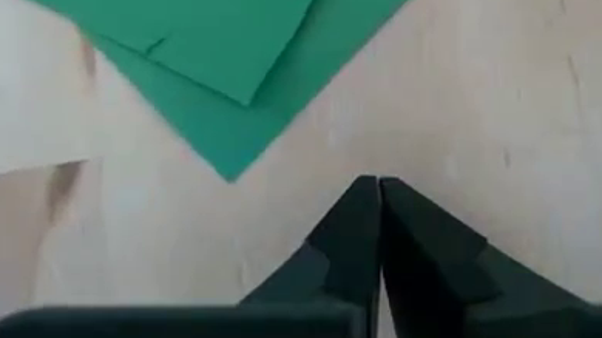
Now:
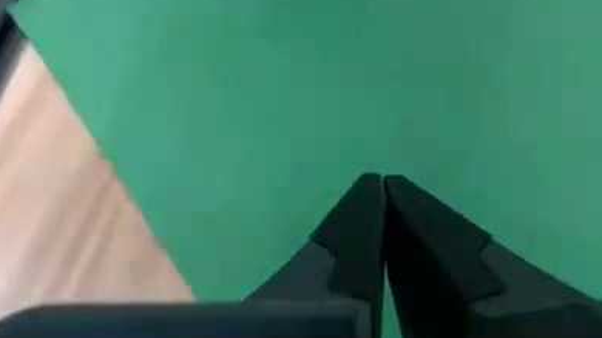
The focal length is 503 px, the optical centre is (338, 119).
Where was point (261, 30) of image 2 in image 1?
out of view
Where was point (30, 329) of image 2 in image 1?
on the gripper
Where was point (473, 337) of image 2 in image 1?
on the gripper
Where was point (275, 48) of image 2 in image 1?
out of view
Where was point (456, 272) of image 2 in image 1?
on the gripper
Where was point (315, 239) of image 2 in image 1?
on the gripper
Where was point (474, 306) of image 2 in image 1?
on the gripper
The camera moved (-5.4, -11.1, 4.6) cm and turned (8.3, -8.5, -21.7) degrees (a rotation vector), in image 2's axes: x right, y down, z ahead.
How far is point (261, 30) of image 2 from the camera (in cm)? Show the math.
In image 1: out of view, so can't triangulate
Depth ≈ 14.5 cm
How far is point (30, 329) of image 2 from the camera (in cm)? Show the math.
In image 1: it moves with the camera, so can't triangulate
Depth ≈ 3.3 cm
